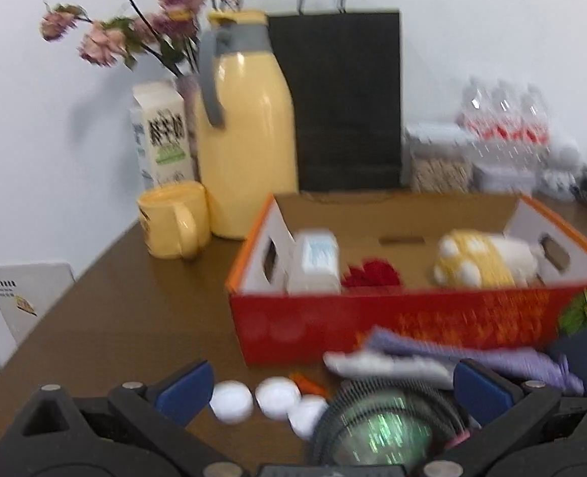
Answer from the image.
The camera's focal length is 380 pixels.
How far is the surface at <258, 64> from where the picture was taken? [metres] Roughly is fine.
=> Maybe 0.46 metres.
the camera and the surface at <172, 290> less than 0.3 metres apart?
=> no
